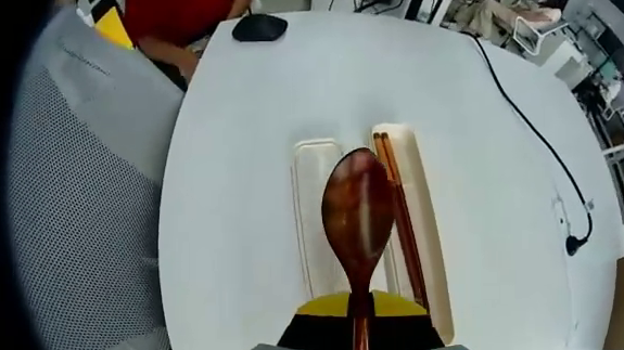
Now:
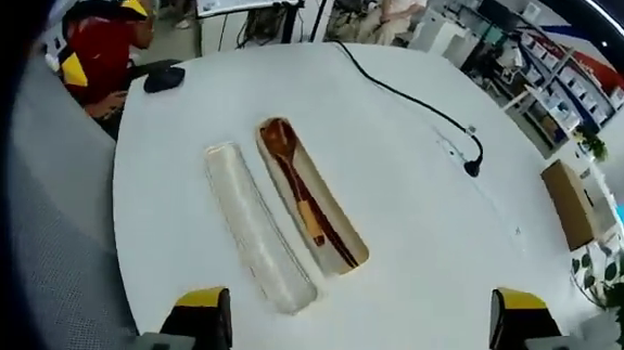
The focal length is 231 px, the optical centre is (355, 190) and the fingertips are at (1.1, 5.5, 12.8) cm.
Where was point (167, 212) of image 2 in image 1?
[232, 213]
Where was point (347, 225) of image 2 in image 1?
[441, 284]
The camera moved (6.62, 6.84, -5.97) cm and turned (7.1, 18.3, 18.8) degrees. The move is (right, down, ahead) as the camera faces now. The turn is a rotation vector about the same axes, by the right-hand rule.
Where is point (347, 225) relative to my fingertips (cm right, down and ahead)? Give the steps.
In image 1: (441, 284)
Lens distortion: too large to triangulate
Depth by eye ≈ 26.1 cm
Right of the camera = (x − centre x) × depth / focal length = (347 − 355) × 26.1 / 231 = -0.9 cm
Down from the camera = (y − centre y) × depth / focal length = (225 − 190) × 26.1 / 231 = 4.0 cm
From the fingertips = (right, down, depth) − fingertips = (-0.9, 4.0, 26.1) − (1.1, 5.5, 12.8) = (-2.0, -1.5, 13.3) cm
Would closing now pinch that exact spot? no
